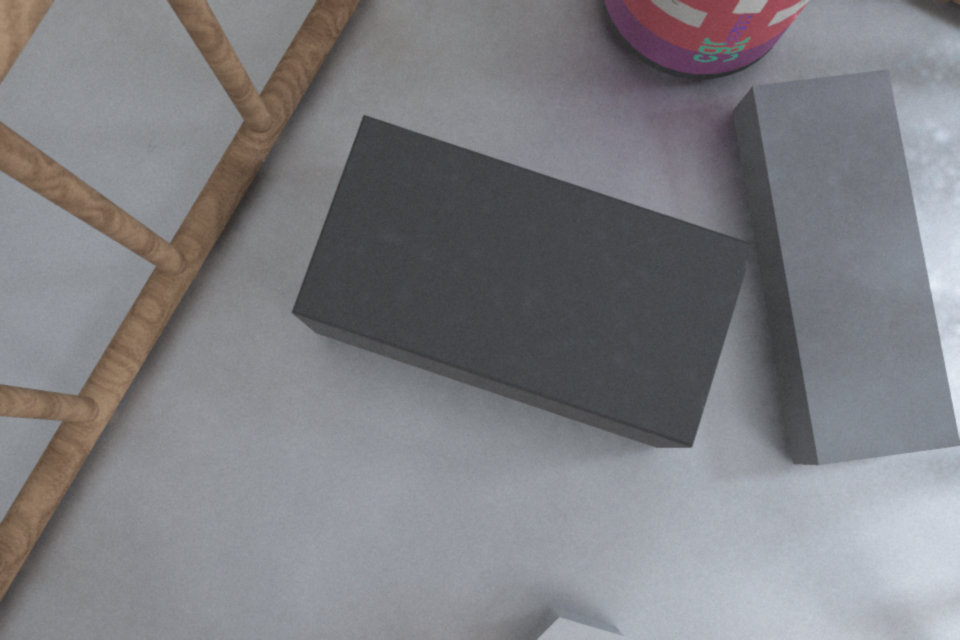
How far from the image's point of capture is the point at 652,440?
0.272m

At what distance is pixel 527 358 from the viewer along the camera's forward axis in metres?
0.252

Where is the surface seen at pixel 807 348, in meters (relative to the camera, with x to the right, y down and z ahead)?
(0.091, 0.008, 0.280)

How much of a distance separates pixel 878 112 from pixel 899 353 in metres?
0.070

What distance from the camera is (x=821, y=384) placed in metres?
0.278

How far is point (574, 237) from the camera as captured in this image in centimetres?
25.7

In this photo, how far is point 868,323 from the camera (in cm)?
28.1

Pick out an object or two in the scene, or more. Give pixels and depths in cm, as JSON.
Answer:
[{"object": "block", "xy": [843, 270], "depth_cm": 28.3}]

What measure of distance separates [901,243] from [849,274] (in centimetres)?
1.8

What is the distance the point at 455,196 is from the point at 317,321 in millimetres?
47

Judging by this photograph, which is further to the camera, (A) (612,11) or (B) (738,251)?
(A) (612,11)

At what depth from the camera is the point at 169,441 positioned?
0.293 metres

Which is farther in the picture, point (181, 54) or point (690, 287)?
point (181, 54)

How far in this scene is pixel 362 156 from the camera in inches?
10.16

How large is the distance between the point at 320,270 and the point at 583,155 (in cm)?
9.7

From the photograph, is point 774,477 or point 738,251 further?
point 774,477

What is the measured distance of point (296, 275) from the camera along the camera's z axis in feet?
0.986

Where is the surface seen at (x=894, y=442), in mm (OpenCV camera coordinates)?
(114, 34, 277)
